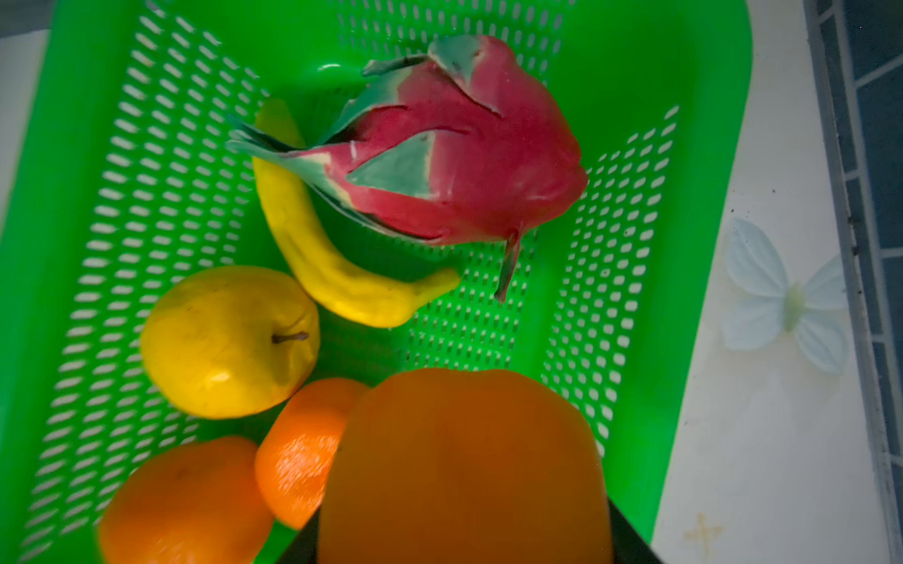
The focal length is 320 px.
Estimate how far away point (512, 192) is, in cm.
13.9
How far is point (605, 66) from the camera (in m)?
0.160
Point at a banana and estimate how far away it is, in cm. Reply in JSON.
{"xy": [317, 254], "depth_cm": 17.8}
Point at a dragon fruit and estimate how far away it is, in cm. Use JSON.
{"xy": [464, 147], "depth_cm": 13.1}
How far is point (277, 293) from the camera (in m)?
0.162
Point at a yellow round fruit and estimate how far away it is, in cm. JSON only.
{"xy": [230, 341], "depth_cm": 14.1}
